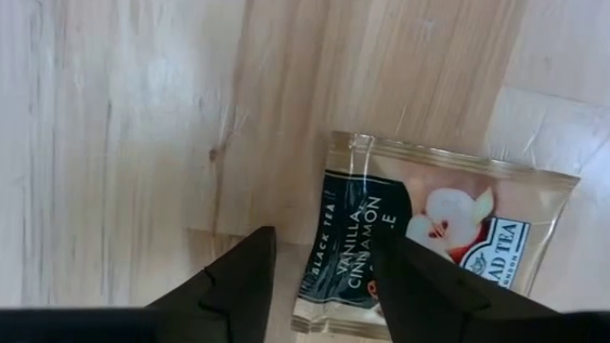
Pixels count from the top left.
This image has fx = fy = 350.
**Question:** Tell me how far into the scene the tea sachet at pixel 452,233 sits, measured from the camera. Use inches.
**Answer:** 4.2in from the camera.

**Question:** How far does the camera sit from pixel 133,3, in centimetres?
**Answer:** Its depth is about 8.3cm.

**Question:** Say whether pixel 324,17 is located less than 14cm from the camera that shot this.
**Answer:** yes

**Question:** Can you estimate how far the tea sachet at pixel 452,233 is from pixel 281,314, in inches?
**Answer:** The distance is about 2.3in.

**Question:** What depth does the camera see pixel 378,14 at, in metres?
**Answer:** 0.091m or so.

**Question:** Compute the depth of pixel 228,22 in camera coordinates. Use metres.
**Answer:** That's 0.087m.

